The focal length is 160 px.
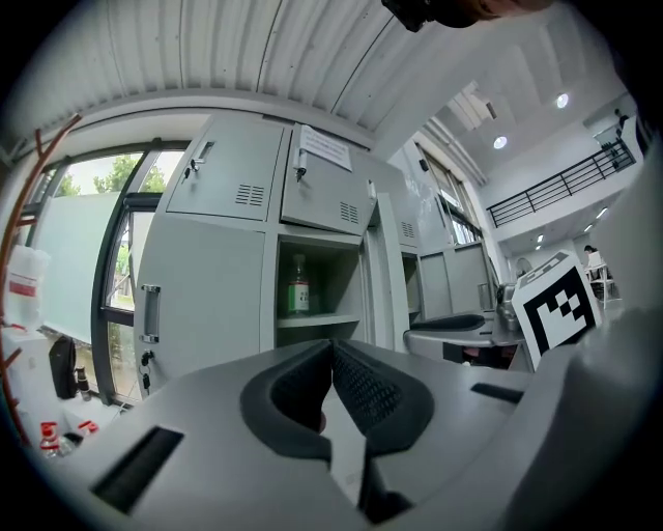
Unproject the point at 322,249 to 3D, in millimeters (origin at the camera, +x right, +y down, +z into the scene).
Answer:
(-25, -43, 515)

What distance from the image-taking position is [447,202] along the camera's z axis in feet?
9.050

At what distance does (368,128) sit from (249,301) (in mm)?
2036

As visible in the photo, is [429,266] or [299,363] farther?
[429,266]

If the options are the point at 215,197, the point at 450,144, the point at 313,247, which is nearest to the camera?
the point at 215,197

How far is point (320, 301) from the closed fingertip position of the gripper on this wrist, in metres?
0.673

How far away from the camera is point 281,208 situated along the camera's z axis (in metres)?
0.398

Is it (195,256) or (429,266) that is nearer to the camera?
(195,256)

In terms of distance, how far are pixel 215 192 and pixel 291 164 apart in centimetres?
22.2

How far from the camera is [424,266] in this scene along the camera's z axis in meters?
0.580

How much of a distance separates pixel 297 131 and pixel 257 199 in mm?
325

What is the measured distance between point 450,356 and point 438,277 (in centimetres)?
50.9

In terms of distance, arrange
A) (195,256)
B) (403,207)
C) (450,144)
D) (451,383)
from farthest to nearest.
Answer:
(450,144) > (403,207) > (195,256) > (451,383)

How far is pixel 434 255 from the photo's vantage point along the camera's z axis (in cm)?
55.2

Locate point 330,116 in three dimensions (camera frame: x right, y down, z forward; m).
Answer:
(0.006, -1.450, 1.226)

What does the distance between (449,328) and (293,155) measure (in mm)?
553

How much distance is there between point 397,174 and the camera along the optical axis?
70.0cm

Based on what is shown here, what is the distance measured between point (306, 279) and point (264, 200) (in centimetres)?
26.6

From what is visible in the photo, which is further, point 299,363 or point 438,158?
point 438,158

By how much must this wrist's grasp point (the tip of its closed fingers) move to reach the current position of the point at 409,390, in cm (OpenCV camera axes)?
(2.4, -0.2, -6.2)

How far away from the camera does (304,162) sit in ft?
1.414

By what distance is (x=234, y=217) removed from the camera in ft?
1.112

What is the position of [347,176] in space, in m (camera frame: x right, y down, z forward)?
(0.062, -0.311, 0.527)

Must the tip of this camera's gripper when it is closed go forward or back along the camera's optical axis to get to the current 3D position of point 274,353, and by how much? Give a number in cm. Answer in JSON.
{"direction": "back", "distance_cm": 2.6}

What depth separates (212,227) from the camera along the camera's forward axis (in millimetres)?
292

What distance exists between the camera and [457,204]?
351.5 centimetres

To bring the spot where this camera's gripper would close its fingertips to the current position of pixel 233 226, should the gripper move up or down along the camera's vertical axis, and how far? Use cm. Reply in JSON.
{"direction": "up", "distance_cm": 13.8}
